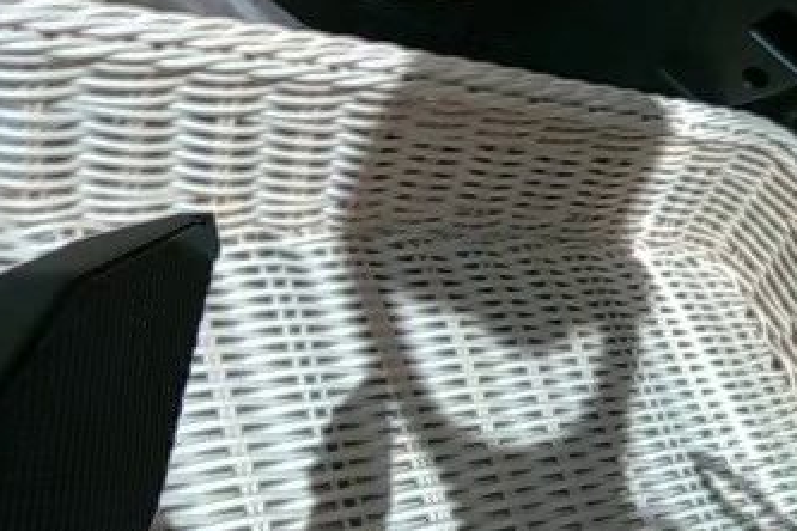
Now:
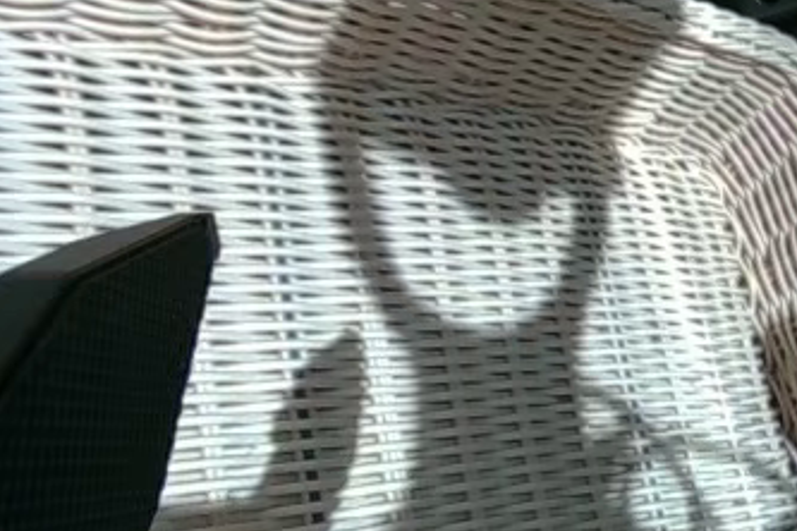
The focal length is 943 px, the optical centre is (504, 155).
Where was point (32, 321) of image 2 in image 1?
on the gripper
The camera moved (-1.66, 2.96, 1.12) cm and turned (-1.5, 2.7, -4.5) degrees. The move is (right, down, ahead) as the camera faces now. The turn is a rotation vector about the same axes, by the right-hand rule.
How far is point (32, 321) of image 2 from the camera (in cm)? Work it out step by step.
Same point in image 1: it moves with the camera, so can't triangulate
Depth by eye ≈ 7.4 cm
